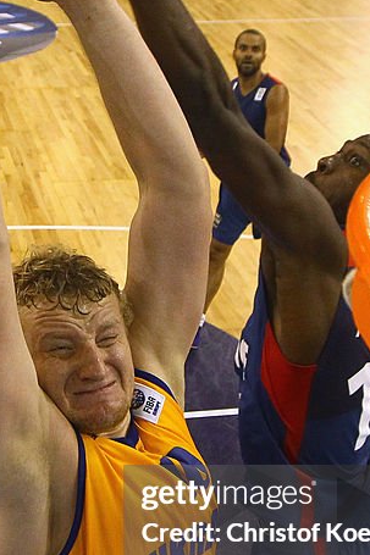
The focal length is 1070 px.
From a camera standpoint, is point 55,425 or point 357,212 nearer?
point 55,425

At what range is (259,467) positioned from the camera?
2904mm

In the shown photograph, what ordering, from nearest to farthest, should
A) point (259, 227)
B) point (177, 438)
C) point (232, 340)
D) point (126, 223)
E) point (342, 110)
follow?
point (177, 438) → point (259, 227) → point (232, 340) → point (126, 223) → point (342, 110)

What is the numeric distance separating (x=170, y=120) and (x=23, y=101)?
707 cm

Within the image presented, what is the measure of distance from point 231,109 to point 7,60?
7740 millimetres

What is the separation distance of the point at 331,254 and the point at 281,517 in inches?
31.3

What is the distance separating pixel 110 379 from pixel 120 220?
482cm

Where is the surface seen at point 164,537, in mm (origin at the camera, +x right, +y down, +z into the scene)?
(-38, 474, 1940)

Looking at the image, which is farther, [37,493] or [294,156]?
[294,156]

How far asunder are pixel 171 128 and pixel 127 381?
1.59ft

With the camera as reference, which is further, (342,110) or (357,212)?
(342,110)

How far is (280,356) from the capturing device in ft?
8.71

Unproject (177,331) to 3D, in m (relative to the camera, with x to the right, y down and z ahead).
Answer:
(-0.01, 0.11, 2.18)

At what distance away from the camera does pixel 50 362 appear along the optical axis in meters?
1.94

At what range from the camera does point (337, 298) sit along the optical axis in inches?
102

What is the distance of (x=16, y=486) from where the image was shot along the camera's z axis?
1626 millimetres

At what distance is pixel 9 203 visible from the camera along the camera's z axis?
6940 mm

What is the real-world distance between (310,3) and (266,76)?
7.30 metres

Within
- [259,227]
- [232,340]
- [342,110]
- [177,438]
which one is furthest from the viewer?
[342,110]

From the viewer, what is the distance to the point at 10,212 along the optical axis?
6766mm

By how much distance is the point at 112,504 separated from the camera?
1823 millimetres

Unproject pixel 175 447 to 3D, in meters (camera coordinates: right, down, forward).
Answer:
(-0.02, 0.33, 2.05)

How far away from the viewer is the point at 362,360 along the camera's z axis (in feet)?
8.70
